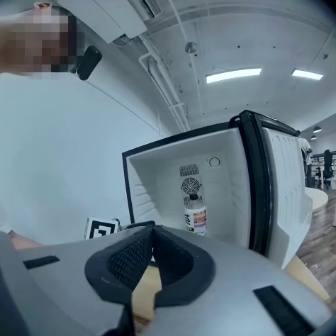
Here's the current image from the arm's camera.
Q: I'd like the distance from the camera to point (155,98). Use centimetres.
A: 263.3
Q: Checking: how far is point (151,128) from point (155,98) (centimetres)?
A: 125.2
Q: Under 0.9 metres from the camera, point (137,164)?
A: Yes
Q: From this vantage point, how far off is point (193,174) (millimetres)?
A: 507
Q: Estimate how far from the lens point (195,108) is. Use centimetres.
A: 413.7
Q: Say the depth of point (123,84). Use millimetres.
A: 1316
